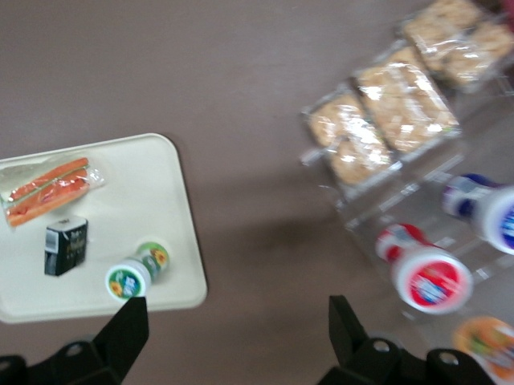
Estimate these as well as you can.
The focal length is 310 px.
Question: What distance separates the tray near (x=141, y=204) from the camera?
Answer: about 17.9 in

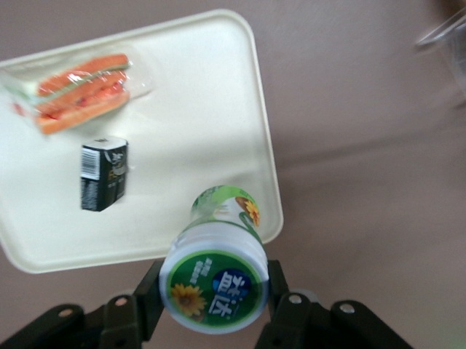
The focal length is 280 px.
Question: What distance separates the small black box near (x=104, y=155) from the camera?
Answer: about 11.4 in

